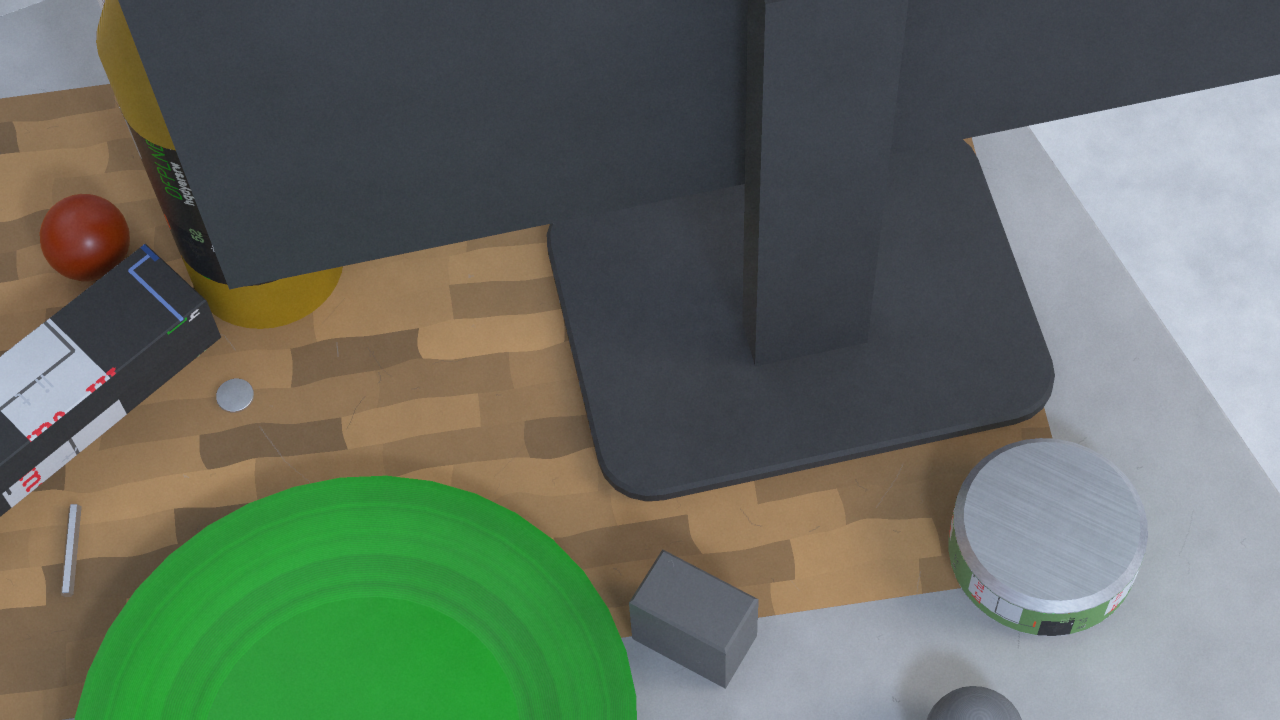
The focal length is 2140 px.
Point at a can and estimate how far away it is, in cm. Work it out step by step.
Pixel: (1047, 537)
Endpoints: (1013, 629), (1080, 445)
Span in the image = sqrt((1080 - 1013)^2 + (629 - 445)^2) = 196 px
Actual span: about 8.8 cm
Distance from the camera = focal length * actual span / span in the image = 2140 * 8.8 / 196 = 96.1 cm
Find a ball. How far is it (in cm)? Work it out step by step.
Pixel: (84, 237)
Endpoints: (49, 263), (118, 209)
Span in the image = sqrt((118 - 49)^2 + (263 - 209)^2) = 88 px
Actual span: about 4.2 cm
Distance from the camera = focal length * actual span / span in the image = 2140 * 4.2 / 88 = 102.1 cm
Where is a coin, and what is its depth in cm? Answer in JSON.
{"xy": [235, 395], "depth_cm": 102.4}
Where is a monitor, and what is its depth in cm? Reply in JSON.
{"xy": [671, 116], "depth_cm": 87.1}
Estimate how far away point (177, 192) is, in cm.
94.7
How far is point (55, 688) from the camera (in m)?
0.96
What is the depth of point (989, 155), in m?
1.08
